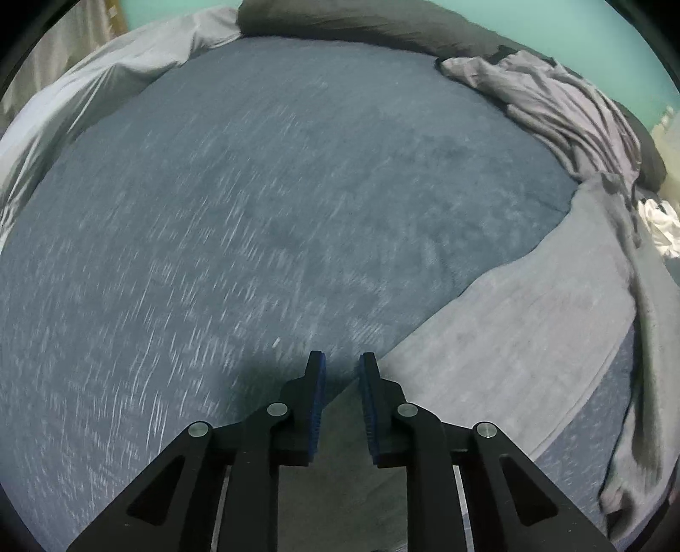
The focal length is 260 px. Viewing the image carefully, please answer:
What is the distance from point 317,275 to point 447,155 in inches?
8.19

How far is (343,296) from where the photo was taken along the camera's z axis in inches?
6.14

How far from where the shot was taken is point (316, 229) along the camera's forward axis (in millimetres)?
176

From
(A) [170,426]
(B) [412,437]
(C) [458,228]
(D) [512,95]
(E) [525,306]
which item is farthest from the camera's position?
(D) [512,95]

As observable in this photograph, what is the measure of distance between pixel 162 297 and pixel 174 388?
59 millimetres

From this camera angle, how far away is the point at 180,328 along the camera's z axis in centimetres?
13.4

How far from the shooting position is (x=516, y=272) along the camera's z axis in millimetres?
159

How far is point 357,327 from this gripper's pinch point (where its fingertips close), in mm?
24

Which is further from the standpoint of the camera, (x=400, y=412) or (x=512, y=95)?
(x=512, y=95)

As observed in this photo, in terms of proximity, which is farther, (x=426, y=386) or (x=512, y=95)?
(x=512, y=95)

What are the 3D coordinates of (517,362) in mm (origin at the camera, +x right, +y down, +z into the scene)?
(119, 50, 144)

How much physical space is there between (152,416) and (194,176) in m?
0.195

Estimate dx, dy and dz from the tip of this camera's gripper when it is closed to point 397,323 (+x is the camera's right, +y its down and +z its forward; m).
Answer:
(0.033, -0.015, 0.021)

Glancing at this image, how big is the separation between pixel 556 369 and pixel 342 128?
304 millimetres

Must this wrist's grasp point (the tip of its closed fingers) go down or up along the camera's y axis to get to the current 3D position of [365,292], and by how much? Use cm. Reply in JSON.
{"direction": "up", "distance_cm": 3.3}

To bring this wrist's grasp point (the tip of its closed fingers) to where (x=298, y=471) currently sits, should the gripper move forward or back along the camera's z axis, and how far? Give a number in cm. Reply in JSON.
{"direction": "back", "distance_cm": 2.3}

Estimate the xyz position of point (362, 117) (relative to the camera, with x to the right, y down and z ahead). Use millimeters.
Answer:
(25, -203, 262)

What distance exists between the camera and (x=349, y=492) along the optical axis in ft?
0.343

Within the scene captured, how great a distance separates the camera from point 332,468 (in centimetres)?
11.0

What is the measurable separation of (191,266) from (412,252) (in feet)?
0.495

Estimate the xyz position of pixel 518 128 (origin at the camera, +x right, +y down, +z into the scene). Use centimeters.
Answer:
(33.1, -30.1, 33.6)

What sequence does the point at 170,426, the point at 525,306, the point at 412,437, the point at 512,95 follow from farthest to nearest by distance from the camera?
the point at 512,95 > the point at 525,306 > the point at 170,426 > the point at 412,437

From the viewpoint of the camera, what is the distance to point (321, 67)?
35.5cm

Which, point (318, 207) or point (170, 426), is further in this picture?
point (318, 207)

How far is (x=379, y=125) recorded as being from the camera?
0.257 meters

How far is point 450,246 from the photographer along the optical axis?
183 mm

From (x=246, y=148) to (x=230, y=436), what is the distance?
24.0 centimetres
